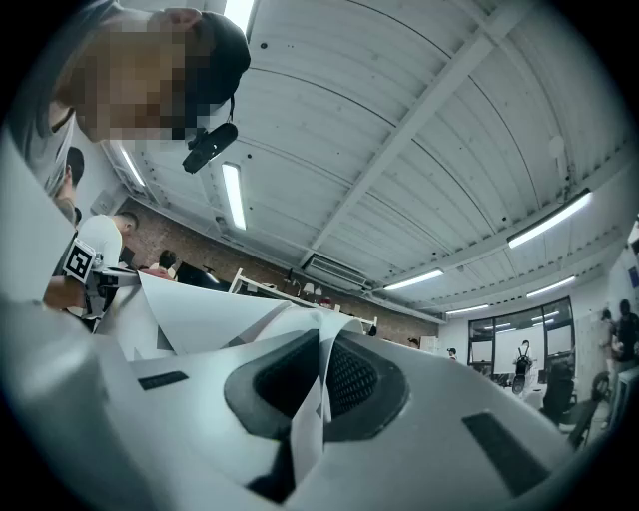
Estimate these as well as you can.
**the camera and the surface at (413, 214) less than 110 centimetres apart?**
no

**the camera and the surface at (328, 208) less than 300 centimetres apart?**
yes

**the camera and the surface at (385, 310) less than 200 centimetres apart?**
no

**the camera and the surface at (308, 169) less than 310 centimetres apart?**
yes

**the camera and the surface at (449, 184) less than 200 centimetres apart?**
yes

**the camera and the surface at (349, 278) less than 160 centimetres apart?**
no

